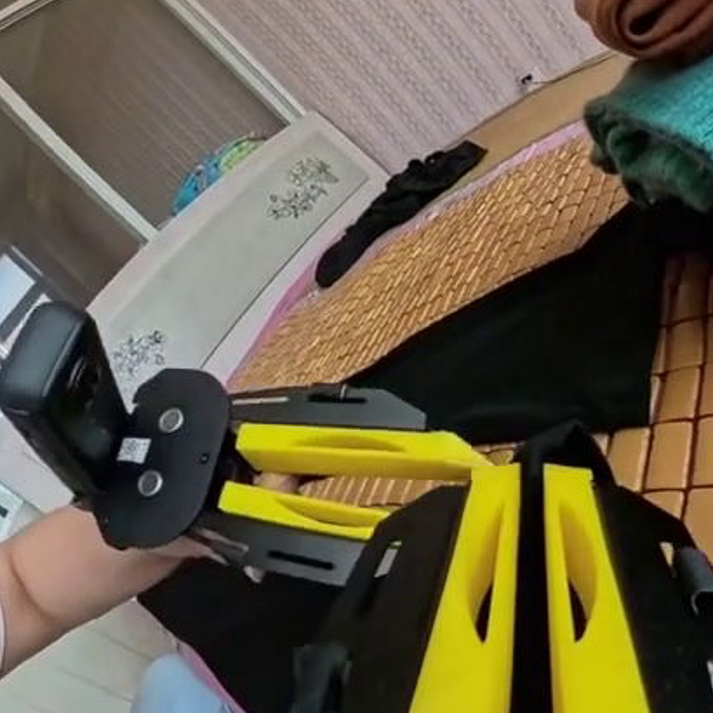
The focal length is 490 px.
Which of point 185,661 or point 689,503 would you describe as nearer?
point 689,503

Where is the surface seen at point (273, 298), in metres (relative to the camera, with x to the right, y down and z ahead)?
(-0.291, -0.205, 1.763)

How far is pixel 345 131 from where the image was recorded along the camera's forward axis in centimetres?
213.8

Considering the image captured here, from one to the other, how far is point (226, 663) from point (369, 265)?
85.1cm

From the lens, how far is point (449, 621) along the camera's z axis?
69 mm

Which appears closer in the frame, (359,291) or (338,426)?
(338,426)

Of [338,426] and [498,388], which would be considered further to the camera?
[498,388]

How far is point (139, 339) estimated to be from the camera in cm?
152.8

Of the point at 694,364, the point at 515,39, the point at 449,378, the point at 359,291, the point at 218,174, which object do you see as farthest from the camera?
the point at 218,174

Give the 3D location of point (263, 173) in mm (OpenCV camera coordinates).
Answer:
(-385, -704, 1905)

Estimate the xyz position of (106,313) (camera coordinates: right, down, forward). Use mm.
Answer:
(-786, -159, 1508)

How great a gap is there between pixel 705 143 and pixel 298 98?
2266 mm

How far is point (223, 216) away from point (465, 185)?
102.2 centimetres

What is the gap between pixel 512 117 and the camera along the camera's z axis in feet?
4.481

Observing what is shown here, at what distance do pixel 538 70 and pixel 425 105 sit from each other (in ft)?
1.562

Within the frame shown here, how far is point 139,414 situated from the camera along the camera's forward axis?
0.209 meters

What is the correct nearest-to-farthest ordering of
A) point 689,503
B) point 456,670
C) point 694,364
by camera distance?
point 456,670 < point 689,503 < point 694,364

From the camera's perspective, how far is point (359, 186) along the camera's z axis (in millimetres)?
2065

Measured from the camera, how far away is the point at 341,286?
3.995ft

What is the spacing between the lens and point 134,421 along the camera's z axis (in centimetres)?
20.8

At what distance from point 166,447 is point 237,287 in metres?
1.579

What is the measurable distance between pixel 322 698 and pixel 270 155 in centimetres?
209.1

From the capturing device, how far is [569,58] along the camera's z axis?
143.7 cm
